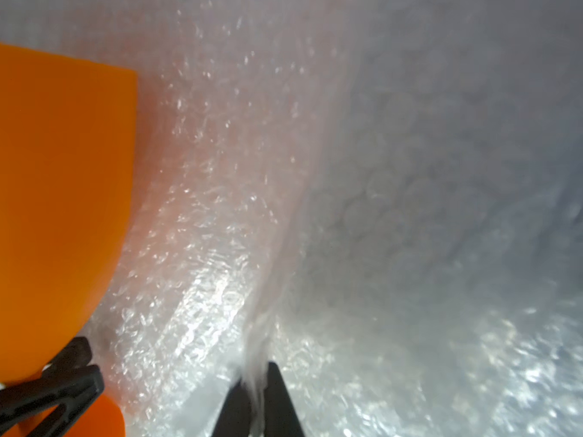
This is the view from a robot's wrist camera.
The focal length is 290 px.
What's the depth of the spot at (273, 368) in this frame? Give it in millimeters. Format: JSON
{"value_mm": 96}
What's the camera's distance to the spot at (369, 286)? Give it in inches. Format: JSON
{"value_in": 4.5}
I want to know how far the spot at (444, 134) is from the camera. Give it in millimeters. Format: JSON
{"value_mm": 98}
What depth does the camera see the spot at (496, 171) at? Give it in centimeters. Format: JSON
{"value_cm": 9.7}
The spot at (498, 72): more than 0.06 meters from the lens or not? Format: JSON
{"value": true}
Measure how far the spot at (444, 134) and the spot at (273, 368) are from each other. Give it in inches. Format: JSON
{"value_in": 3.5}
